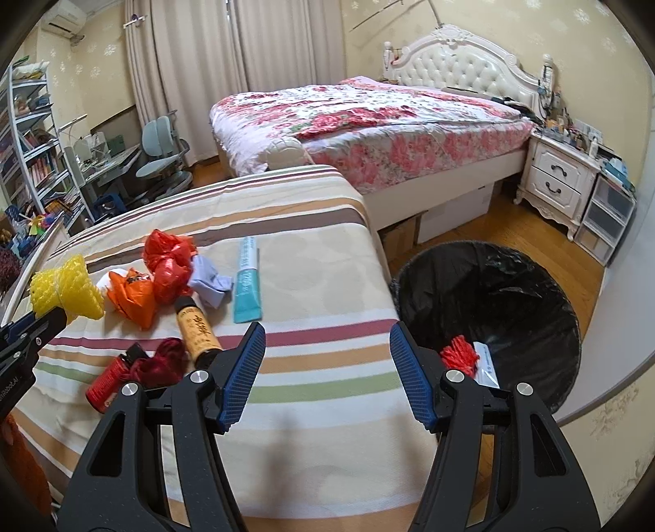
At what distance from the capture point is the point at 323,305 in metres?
0.192

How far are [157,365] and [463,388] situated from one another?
0.174 meters

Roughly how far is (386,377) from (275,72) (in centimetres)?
308.0

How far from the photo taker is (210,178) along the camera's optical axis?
2172mm

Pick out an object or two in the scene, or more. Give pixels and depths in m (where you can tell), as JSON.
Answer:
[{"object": "black-lined trash bin", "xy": [414, 270], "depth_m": 0.314}, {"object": "dark red net", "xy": [163, 359]}, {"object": "orange bag", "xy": [132, 295], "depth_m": 0.168}, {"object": "white nightstand", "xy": [557, 181]}, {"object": "blue chair", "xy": [163, 160], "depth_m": 1.825}, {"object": "flowered bed", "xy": [368, 122], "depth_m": 0.662}]

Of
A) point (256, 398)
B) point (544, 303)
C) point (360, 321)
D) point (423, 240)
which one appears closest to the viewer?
point (256, 398)

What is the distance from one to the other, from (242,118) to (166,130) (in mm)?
1470

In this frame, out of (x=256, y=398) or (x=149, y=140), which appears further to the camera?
(x=149, y=140)

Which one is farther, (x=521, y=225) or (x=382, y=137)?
(x=521, y=225)

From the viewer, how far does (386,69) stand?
220.3 cm

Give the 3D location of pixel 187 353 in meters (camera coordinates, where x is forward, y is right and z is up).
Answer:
(0.162, -0.106, -0.067)

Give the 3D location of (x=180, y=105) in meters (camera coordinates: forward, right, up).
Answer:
(1.911, -1.543, 1.660)

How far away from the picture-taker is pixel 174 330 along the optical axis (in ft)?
0.591

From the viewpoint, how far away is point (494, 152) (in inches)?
38.89

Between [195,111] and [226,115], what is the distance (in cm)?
145.8

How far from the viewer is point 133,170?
1.948 m

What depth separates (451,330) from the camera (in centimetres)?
33.6

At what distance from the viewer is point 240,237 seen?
26.7cm
